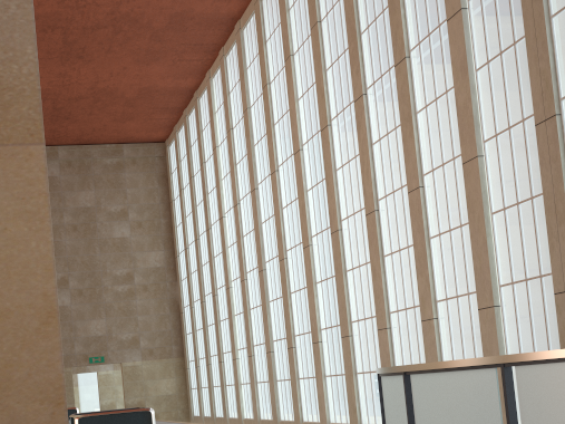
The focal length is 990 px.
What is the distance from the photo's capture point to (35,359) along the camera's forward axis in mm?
6617

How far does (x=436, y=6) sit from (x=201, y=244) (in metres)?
31.2

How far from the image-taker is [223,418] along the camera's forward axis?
168ft

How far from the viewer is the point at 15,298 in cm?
666

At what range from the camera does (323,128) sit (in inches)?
1323

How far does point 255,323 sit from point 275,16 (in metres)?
13.5

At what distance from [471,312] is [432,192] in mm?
3583

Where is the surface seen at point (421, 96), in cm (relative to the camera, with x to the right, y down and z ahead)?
(364, -298, 2644)

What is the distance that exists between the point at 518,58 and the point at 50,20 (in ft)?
82.4

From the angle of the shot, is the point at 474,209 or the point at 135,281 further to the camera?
the point at 135,281

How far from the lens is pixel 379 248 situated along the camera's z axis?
2928 cm

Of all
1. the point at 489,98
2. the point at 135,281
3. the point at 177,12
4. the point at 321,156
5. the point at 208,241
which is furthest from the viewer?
the point at 135,281

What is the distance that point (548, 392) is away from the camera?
9.45 metres

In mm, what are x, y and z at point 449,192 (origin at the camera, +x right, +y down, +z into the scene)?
(4182, -466, 25024)

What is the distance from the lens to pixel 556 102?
20134 millimetres

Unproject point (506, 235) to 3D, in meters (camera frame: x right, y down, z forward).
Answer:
(5.03, 0.55, 22.36)

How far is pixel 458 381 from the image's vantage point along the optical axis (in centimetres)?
1082

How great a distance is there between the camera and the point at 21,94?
6.94m

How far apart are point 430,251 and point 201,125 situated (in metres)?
28.4

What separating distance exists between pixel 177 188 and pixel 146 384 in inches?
480

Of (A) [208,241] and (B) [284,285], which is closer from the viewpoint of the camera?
(B) [284,285]

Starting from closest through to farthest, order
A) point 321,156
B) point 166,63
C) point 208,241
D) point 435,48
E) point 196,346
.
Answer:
point 435,48, point 321,156, point 166,63, point 208,241, point 196,346
